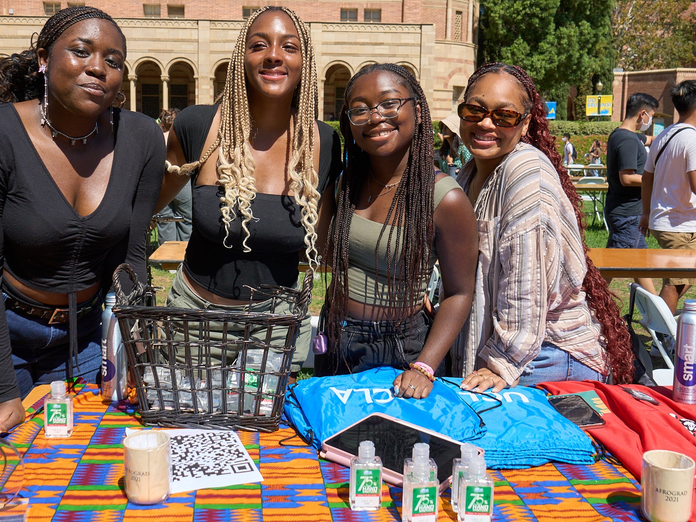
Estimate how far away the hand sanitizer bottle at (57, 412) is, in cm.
185.4
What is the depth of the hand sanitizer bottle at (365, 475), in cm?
154.2
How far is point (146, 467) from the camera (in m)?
1.531
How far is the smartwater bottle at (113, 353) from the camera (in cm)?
206.1
